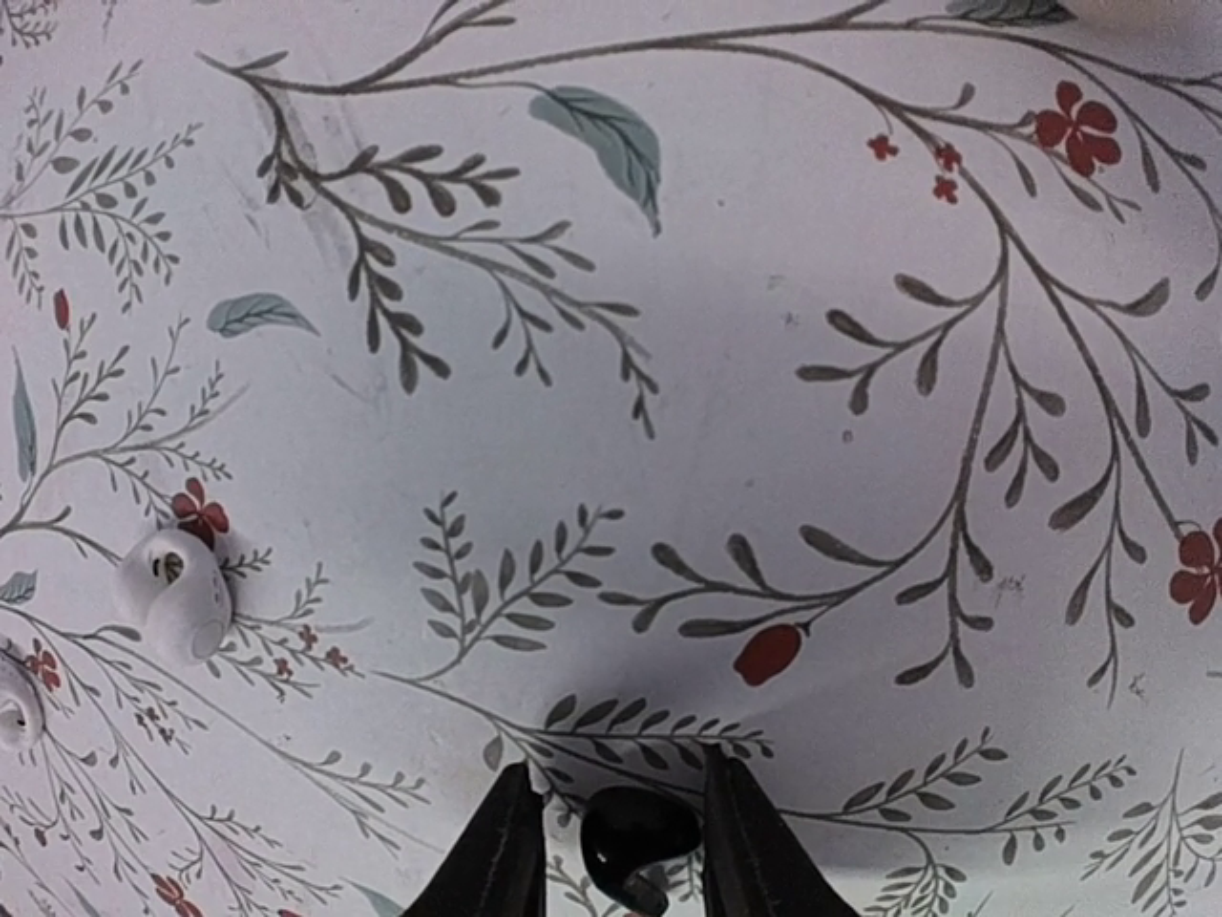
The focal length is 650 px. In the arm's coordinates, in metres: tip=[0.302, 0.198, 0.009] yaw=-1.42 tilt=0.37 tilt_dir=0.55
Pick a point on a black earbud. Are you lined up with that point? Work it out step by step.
Black earbud: pixel (634, 830)
Going straight down, the gripper lands at: (624, 779)
Gap right in the picture ≈ 0.002 m
Gap up in the picture ≈ -0.008 m
Picture right, in the arm's axes = (cos(yaw), sin(yaw)) = (cos(-1.42), sin(-1.42)) = (0.150, -0.989)
Picture up, in the arm's axes = (-sin(yaw), cos(yaw)) = (0.989, 0.150)
Move = gap right * picture right + gap up * picture up = 0.002 * (0.150, -0.989) + (-0.008) * (0.989, 0.150) = (-0.008, -0.003) m
Target = tip + move = (0.302, 0.198) + (-0.008, -0.003) = (0.294, 0.195) m
Distance to move = sqrt((-0.008)^2 + (-0.003)^2) = 0.009 m
Lined up (within 0.02 m)? 0.009 < 0.02, so yes
